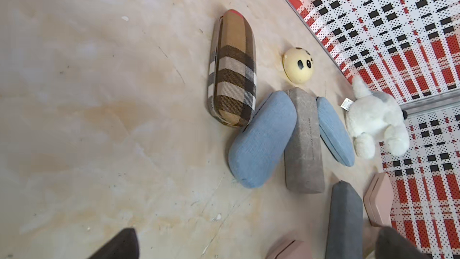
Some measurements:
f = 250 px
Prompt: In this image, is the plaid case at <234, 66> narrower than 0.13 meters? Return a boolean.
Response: True

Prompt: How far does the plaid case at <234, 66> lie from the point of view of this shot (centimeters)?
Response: 30.0

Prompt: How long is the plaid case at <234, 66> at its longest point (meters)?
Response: 0.153

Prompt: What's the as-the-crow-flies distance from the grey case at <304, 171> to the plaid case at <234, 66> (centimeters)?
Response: 18.2

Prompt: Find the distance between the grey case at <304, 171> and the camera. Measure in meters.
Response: 0.366

